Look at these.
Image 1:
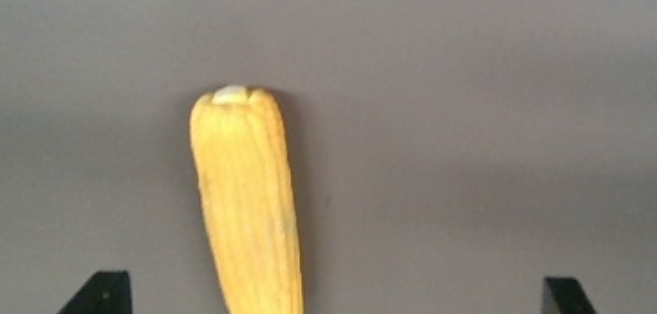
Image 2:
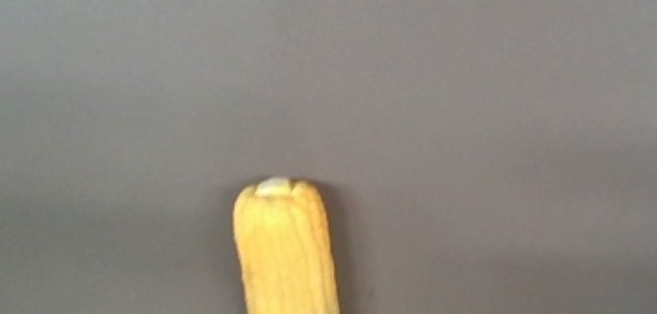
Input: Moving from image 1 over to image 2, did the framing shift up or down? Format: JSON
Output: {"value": "up"}
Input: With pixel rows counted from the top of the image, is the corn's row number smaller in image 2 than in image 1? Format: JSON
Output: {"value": "no"}
